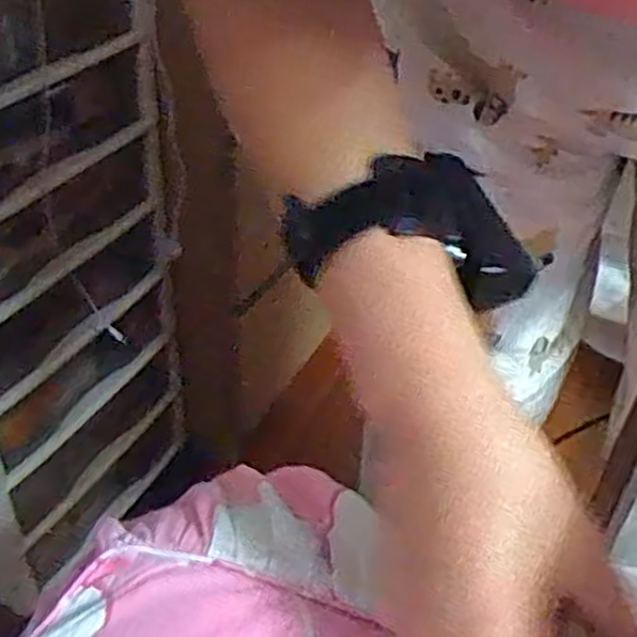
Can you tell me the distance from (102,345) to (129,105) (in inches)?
10.44

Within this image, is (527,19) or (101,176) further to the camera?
(101,176)

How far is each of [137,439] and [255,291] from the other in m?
0.25

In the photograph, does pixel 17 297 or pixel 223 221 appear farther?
pixel 223 221

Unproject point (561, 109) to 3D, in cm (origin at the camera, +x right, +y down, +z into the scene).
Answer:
(12.4, -10.8, 42.0)

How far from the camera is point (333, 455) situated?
4.194 feet

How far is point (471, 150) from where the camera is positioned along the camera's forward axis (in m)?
0.46

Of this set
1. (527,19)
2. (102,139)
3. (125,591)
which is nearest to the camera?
(125,591)

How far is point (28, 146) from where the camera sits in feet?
2.28

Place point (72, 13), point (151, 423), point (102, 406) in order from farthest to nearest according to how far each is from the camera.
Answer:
point (151, 423) → point (102, 406) → point (72, 13)

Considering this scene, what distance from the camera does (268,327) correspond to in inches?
47.85

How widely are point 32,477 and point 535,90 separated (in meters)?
0.66

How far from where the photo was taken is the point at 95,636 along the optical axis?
354 mm

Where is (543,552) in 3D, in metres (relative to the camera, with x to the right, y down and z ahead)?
(0.075, 0.078, 0.288)

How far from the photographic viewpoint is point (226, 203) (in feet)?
3.31

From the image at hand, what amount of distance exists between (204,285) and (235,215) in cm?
10.2

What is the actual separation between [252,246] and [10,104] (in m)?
0.46

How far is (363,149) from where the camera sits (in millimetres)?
323

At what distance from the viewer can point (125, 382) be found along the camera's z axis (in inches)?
37.45

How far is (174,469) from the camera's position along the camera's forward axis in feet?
3.63

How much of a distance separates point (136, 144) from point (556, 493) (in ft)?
2.17

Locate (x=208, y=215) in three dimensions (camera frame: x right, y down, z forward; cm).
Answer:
(-13.7, -12.9, 98.7)

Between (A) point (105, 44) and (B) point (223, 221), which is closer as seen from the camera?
(A) point (105, 44)
